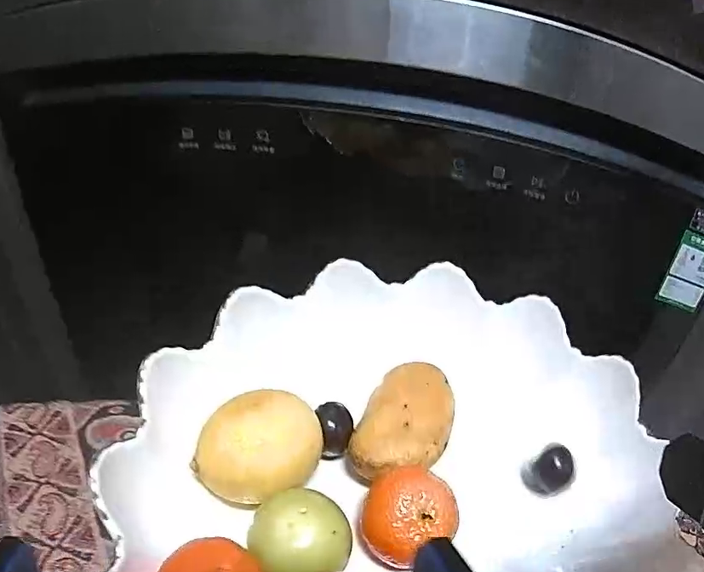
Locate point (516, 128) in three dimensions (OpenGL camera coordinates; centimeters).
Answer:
(11.2, 10.7, -32.9)

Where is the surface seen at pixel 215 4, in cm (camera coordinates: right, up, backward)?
(-7.3, 18.5, -29.7)

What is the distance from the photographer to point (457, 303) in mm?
312

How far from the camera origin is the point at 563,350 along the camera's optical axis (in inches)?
11.51

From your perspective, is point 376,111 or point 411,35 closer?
point 411,35

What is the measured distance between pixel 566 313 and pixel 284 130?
25.5 centimetres

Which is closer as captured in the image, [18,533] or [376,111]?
[18,533]

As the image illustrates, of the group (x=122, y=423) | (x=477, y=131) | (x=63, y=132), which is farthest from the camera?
(x=63, y=132)

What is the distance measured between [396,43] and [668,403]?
0.394 meters

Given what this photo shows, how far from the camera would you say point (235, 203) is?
390 millimetres

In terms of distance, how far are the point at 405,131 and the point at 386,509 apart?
236 millimetres

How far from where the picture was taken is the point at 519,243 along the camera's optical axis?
1.235 feet

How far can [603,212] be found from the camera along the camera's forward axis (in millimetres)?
347

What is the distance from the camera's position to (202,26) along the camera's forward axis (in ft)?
1.010

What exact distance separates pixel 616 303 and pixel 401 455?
25.0 centimetres

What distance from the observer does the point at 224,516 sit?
0.229m

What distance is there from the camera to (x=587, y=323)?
15.95 inches

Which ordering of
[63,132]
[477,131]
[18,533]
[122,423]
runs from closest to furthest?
[18,533] → [122,423] → [477,131] → [63,132]

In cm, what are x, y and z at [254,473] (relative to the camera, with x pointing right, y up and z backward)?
(-4.2, -8.3, -21.8)

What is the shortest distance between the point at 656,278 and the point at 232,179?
333 millimetres

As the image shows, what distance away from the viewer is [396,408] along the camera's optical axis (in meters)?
0.263

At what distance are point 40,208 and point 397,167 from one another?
30.8cm

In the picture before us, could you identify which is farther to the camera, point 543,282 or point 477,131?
point 543,282
